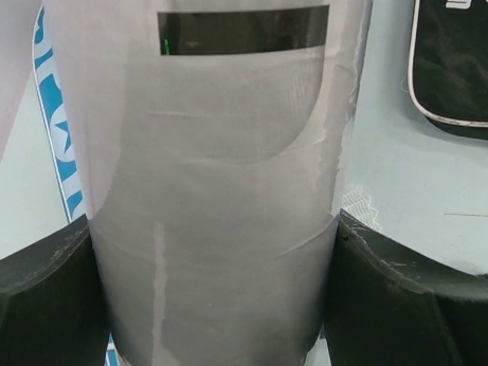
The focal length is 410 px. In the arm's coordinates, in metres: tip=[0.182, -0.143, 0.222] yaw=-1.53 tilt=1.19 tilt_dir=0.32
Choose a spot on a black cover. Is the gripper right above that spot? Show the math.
Black cover: at (486, 53)
Spot straight below the gripper: (381, 223)
Gap right in the image ≈ 0.085 m
Gap up in the image ≈ 0.111 m
Image right, in the arm's axes = (cos(yaw), sin(yaw)) = (cos(-1.53), sin(-1.53)) = (0.041, -0.999)
Image up, in the arm's axes = (-sin(yaw), cos(yaw)) = (0.999, 0.041)
Move = gap right * image right + gap up * image up = 0.085 * (0.041, -0.999) + 0.111 * (0.999, 0.041) = (0.114, -0.080) m
Target = tip + move = (0.182, -0.143) + (0.114, -0.080) = (0.296, -0.223) m
Length of the move = sqrt(0.114^2 + (-0.080)^2) = 0.139 m
Lined up (within 0.02 m)? 0.139 >= 0.02, so no
